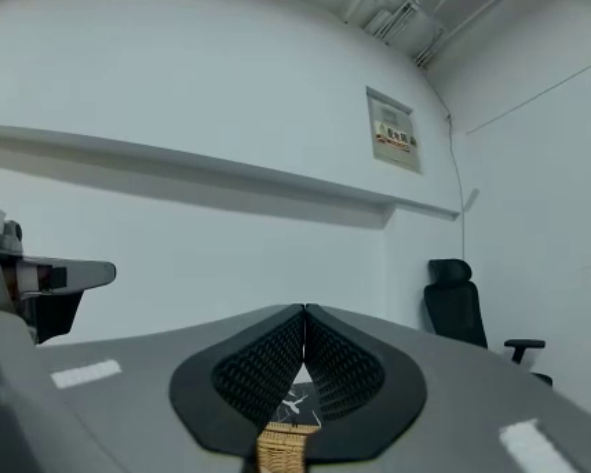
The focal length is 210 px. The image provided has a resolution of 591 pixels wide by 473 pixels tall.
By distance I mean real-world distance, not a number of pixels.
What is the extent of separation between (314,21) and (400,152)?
1105 mm

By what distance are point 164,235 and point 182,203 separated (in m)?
0.144

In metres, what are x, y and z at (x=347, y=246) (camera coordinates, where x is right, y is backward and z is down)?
(0.266, -1.042, 0.052)

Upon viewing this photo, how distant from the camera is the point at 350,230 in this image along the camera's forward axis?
105.7 cm

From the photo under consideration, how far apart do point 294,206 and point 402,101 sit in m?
1.120

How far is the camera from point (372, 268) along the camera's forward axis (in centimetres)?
108.3

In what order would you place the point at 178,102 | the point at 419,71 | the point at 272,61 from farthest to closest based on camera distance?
the point at 419,71, the point at 272,61, the point at 178,102

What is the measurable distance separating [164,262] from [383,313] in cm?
107.4

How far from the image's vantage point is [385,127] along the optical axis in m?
1.095

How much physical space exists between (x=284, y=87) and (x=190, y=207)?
0.692 meters

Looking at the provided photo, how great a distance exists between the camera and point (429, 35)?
107.7 cm

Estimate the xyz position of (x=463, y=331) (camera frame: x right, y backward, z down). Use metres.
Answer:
(0.884, -0.896, 0.544)

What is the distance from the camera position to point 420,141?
1158mm

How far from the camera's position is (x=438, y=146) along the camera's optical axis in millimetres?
1229

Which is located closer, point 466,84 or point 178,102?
point 178,102

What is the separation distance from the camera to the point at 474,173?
116.1 centimetres

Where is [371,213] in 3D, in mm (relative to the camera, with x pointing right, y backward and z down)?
(427, -1118, -126)

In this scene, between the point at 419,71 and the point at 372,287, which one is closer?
the point at 372,287

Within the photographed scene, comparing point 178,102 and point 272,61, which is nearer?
point 178,102

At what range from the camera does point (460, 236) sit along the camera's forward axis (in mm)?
1261

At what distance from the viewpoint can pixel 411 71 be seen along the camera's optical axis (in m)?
1.304

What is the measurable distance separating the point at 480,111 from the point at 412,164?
80.8 centimetres

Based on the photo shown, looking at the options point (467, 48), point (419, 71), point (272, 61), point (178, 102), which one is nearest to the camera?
point (178, 102)
